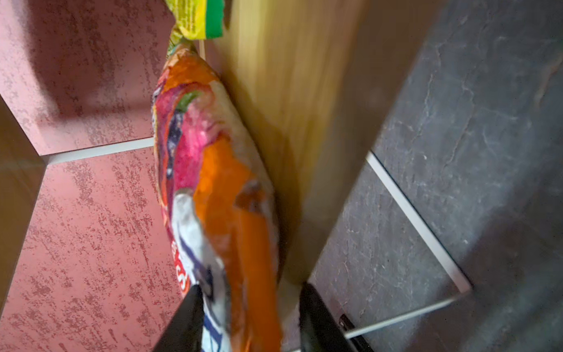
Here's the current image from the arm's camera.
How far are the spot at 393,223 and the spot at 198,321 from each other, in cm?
24.1 cm.
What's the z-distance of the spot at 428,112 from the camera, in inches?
8.9 in.
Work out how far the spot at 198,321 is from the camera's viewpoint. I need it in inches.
3.5 in.
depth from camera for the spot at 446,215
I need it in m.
0.231 m.
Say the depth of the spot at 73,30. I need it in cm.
22.1 cm.
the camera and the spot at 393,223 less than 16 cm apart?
No.
